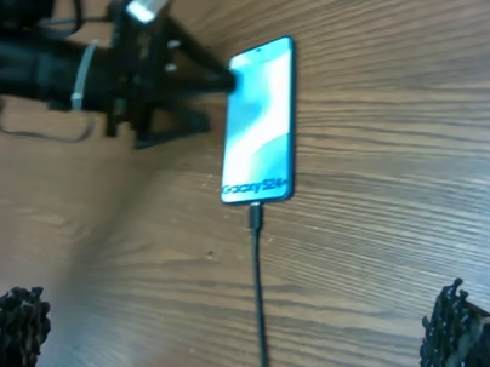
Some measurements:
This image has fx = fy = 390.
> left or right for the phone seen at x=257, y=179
Right.
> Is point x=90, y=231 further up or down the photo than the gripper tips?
Up.
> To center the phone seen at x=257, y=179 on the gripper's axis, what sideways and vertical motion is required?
13 mm to the right / 84 mm down.
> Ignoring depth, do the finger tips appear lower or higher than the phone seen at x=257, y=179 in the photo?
Lower.
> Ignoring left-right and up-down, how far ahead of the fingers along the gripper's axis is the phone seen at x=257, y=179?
About 243 mm.
